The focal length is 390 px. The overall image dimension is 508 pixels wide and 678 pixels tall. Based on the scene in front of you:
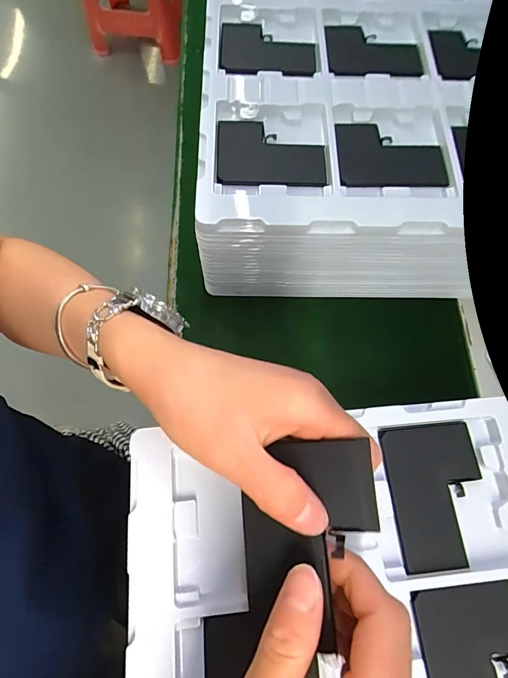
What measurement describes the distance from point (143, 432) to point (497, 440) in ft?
0.820

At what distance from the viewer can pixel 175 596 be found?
0.767ft

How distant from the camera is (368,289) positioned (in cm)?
38.5

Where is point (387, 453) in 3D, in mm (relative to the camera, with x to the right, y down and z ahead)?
(95, 81, 274)

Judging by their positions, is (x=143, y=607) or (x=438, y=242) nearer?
(x=143, y=607)

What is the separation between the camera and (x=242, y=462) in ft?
0.541

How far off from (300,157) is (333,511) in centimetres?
27.3

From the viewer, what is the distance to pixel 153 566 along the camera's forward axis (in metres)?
0.236

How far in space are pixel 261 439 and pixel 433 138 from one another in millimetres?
304

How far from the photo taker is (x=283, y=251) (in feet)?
1.056

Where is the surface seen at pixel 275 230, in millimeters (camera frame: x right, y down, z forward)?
(17, -83, 296)

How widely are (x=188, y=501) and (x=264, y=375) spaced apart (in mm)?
120

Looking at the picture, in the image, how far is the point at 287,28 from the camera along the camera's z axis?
383 mm

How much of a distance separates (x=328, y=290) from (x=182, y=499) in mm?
236

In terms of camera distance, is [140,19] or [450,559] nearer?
[450,559]

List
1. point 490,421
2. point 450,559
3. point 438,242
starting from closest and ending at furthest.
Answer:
point 450,559 → point 490,421 → point 438,242

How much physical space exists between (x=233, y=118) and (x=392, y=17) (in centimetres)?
21.9

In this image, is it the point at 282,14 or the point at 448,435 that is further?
the point at 282,14

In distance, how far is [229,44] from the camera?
370 mm

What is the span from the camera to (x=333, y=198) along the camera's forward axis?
0.301 metres

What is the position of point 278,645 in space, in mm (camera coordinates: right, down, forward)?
(10, 118, 149)

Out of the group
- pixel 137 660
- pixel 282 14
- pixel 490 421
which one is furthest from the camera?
pixel 282 14

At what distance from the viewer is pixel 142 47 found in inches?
65.17
